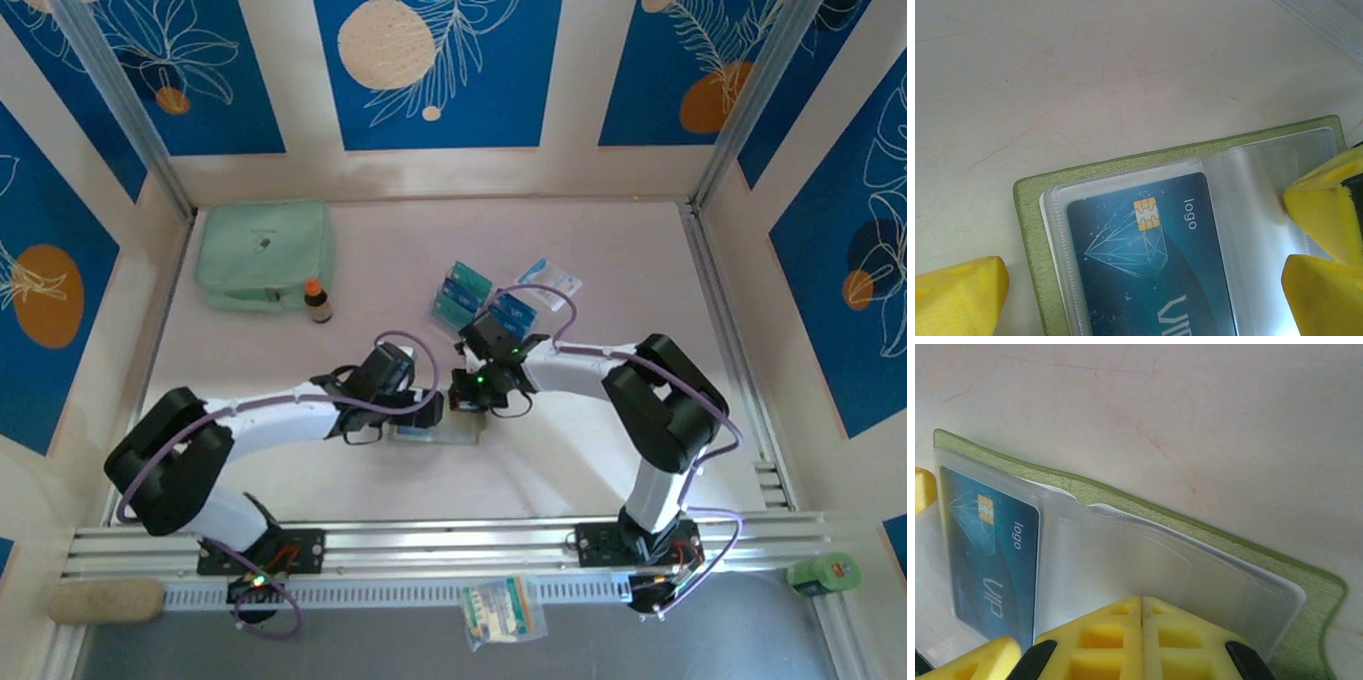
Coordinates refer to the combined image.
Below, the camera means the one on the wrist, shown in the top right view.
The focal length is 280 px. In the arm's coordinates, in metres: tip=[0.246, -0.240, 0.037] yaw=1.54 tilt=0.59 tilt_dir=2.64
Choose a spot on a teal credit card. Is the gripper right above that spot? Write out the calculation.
Teal credit card: at (1146, 258)
Where the gripper would land: (1141, 267)
Offset right in the image ≈ 0.002 m
Offset up in the image ≈ 0.003 m
Image right, in the arm's axes = (cos(yaw), sin(yaw)) = (cos(1.54), sin(1.54)) = (0.031, 1.000)
Image up, in the arm's axes = (-sin(yaw), cos(yaw)) = (-1.000, 0.031)
Move = offset right · image right + offset up · image up = 0.002 · (0.031, 1.000) + 0.003 · (-1.000, 0.031) = (-0.003, 0.002) m
Target = tip + move = (0.246, -0.240) + (-0.003, 0.002) = (0.243, -0.238) m
Length of the move = √((-0.003)² + 0.002²) = 0.004 m
Lined up (within 0.02 m)? 0.004 < 0.02, so yes
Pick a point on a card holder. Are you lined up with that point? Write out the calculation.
Card holder: at (1029, 223)
Where the gripper would land: (1141, 267)
Offset right in the image ≈ -0.038 m
Offset up in the image ≈ 0.016 m
Image right, in the arm's axes = (cos(yaw), sin(yaw)) = (cos(1.54), sin(1.54)) = (0.031, 1.000)
Image up, in the arm's axes = (-sin(yaw), cos(yaw)) = (-1.000, 0.031)
Move = offset right · image right + offset up · image up = -0.038 · (0.031, 1.000) + 0.016 · (-1.000, 0.031) = (-0.017, -0.038) m
Target = tip + move = (0.246, -0.240) + (-0.017, -0.038) = (0.229, -0.278) m
Length of the move = √((-0.017)² + (-0.038)²) = 0.042 m
Lined up (within 0.02 m)? 0.042 ≥ 0.02, so no
